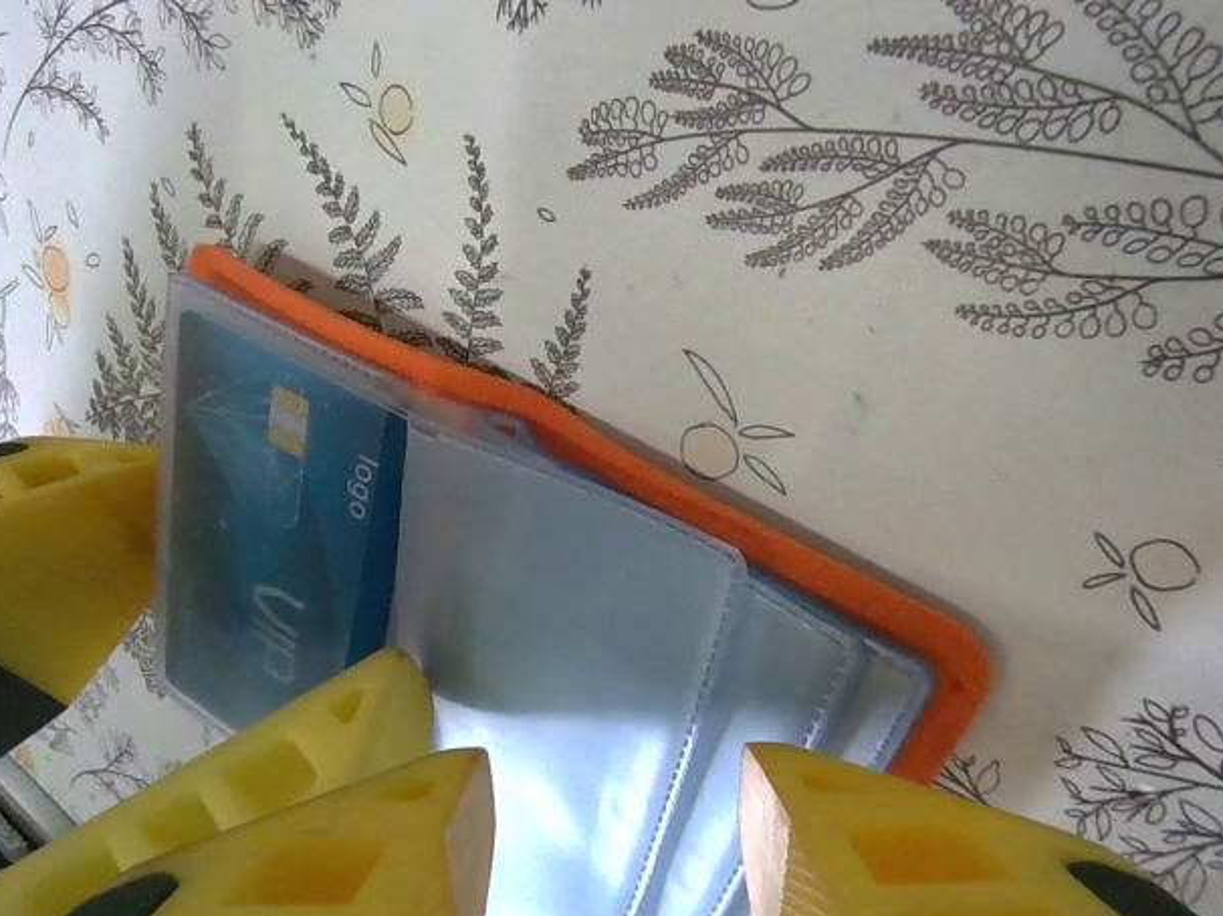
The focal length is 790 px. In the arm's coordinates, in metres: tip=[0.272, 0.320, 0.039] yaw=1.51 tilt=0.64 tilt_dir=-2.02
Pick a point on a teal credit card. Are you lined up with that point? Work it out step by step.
Teal credit card: at (285, 463)
Where the gripper would land if lowered straight down: (682, 726)
Gap right in the picture ≈ -0.070 m
Gap up in the picture ≈ 0.032 m
Picture right, in the arm's axes = (cos(yaw), sin(yaw)) = (cos(1.51), sin(1.51)) = (0.061, 0.998)
Picture up, in the arm's axes = (-sin(yaw), cos(yaw)) = (-0.998, 0.061)
Move = gap right × picture right + gap up × picture up = -0.070 × (0.061, 0.998) + 0.032 × (-0.998, 0.061) = (-0.036, -0.068) m
New position = tip + move = (0.272, 0.320) + (-0.036, -0.068) = (0.236, 0.252) m
Length of the move = √((-0.036)² + (-0.068)²) = 0.077 m
Lined up (within 0.02 m)? 0.077 ≥ 0.02, so no
